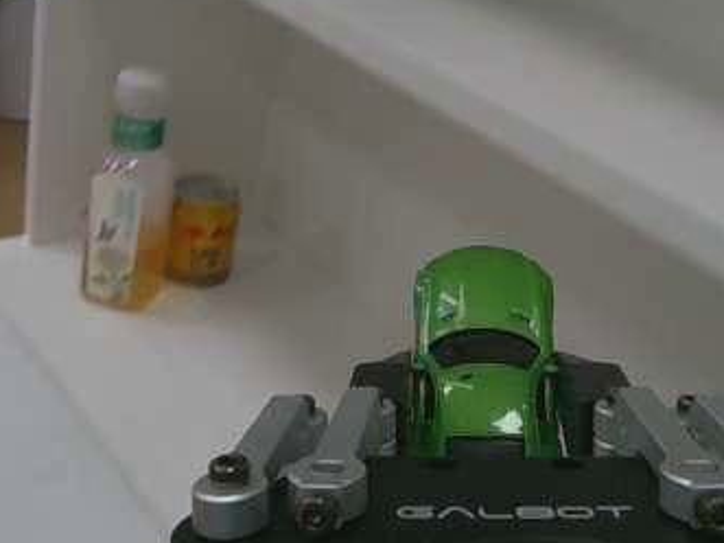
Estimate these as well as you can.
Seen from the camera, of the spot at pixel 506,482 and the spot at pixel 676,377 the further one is the spot at pixel 676,377.
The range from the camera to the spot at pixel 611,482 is 133mm.
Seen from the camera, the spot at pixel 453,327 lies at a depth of 212mm.
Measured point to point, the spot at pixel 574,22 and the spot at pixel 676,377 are 245mm apart.
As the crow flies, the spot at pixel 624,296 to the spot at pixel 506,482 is 460mm.
